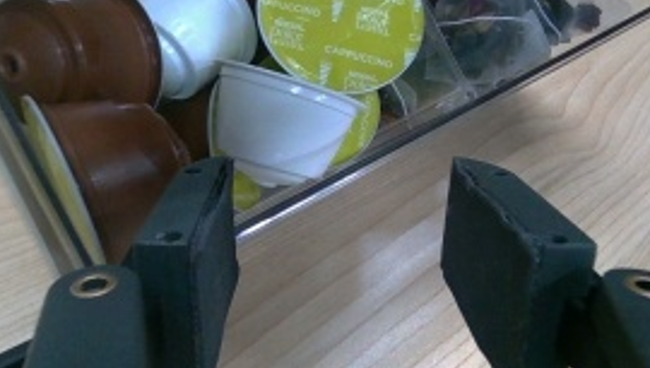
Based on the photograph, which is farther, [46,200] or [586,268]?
[46,200]

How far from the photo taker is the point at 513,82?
7.29 inches

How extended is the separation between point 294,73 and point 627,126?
0.776 ft

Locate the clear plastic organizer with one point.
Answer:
(280,212)

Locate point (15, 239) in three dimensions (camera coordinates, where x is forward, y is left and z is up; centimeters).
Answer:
(19.8, 12.1, -2.2)

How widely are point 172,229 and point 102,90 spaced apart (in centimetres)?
8.9

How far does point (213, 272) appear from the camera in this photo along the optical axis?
0.089 meters

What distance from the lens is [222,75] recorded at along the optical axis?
164 millimetres

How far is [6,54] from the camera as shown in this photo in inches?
5.50

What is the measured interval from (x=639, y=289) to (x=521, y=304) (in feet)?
0.051

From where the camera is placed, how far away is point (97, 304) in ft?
0.229

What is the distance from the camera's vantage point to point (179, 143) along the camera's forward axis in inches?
5.41

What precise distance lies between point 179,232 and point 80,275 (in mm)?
16

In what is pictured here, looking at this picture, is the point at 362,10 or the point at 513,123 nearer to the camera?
the point at 362,10

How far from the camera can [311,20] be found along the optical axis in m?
0.166

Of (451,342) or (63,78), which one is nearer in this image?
(63,78)

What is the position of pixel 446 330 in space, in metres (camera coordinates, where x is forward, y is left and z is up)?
(0.208, -0.048, -0.059)

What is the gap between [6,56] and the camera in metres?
0.140
